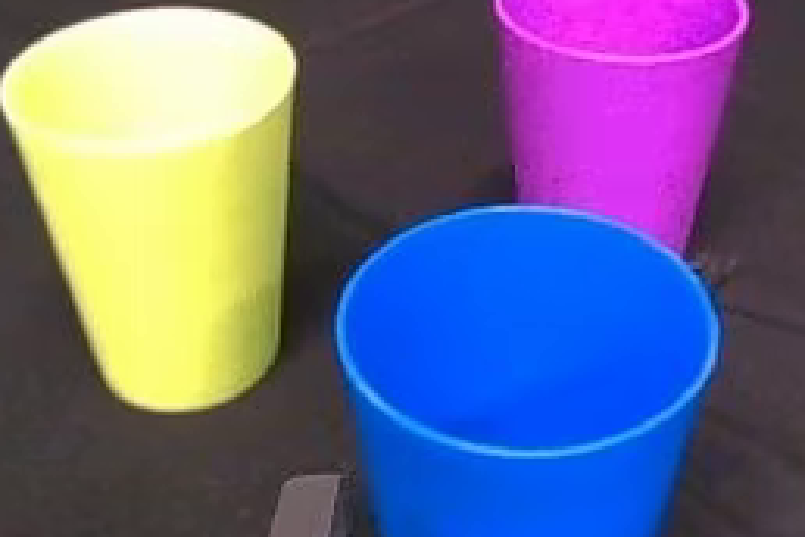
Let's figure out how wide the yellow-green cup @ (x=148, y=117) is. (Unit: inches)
2 inches
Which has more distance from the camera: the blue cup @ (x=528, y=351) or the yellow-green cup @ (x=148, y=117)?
the yellow-green cup
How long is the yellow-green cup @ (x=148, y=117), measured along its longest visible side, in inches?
4 inches
